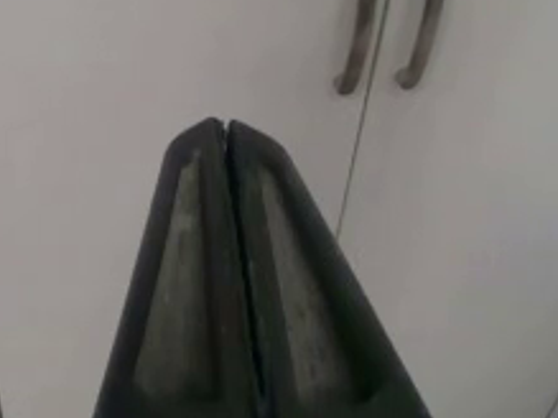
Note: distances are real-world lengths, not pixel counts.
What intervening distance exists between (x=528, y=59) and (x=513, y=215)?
13.9cm

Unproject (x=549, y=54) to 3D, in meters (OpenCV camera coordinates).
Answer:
(0.162, -0.095, 0.532)

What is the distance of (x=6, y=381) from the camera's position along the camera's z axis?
61.3 centimetres

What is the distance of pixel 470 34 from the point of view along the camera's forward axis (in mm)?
505

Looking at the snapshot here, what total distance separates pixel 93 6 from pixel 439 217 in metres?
0.303

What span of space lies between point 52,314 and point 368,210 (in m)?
0.232

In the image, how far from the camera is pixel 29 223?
51.0 cm

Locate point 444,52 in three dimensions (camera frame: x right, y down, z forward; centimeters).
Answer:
(9.6, -9.3, 50.9)

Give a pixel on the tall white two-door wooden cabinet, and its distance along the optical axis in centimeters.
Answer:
[161, 47], 45.0 centimeters

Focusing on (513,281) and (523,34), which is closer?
(523,34)

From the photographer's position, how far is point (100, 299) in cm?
57.6

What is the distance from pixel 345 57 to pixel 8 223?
22.9 cm

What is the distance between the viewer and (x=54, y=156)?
1.576 ft

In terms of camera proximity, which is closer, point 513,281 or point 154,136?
point 154,136

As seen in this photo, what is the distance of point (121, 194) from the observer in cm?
51.4

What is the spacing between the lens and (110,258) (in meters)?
0.550

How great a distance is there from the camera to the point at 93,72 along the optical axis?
1.475ft
